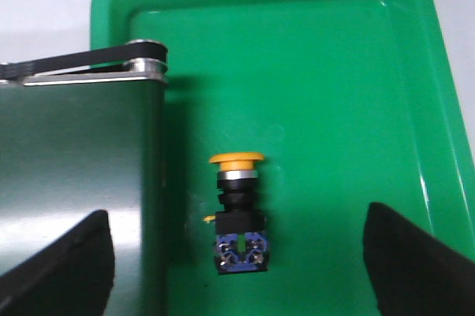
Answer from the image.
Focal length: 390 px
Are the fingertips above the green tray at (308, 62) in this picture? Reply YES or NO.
NO

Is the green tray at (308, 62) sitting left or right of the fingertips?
Right

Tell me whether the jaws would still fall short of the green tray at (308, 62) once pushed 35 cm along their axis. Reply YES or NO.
NO

